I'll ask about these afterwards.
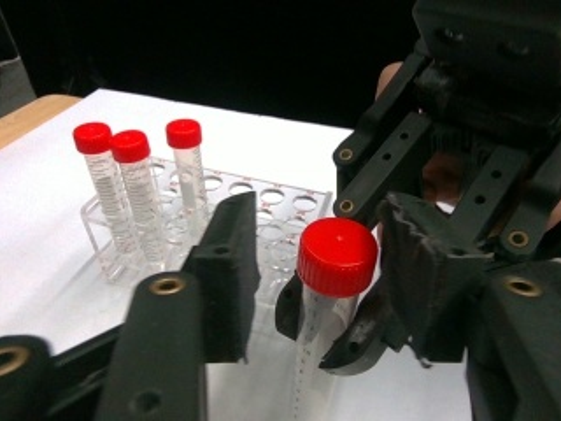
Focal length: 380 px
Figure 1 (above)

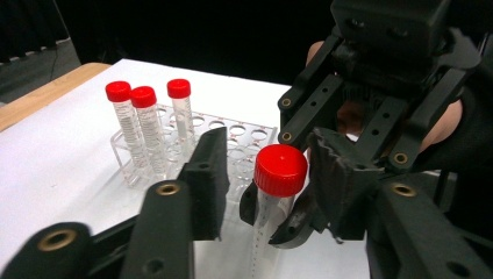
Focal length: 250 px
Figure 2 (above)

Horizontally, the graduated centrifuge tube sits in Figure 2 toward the left.
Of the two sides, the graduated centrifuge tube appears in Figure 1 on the left.
